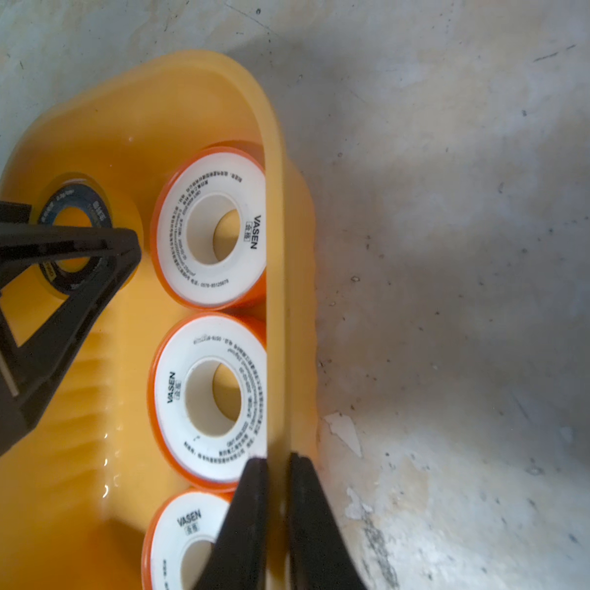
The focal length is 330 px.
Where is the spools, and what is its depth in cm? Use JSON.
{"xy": [174, 245], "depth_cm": 14.3}
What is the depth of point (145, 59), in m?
0.220
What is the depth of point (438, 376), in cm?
13.0
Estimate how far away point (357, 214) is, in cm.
14.9
